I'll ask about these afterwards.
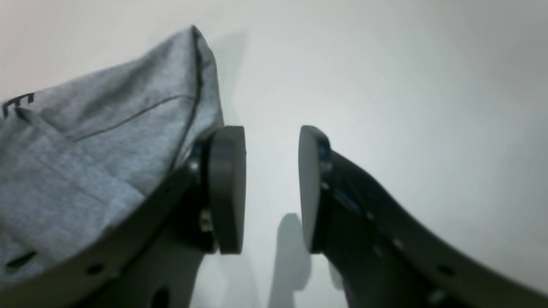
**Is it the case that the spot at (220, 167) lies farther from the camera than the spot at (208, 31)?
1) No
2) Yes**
1

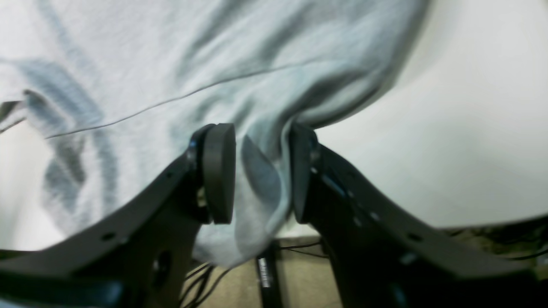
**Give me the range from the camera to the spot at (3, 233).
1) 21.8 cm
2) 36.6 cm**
1

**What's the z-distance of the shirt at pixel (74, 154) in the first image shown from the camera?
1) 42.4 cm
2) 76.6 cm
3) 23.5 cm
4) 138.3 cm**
3

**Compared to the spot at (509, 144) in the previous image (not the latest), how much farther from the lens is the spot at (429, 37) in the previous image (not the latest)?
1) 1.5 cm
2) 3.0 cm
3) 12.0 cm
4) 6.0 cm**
2

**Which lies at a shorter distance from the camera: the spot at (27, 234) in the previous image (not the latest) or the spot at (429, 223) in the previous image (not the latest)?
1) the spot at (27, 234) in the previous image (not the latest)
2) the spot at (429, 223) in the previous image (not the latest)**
2

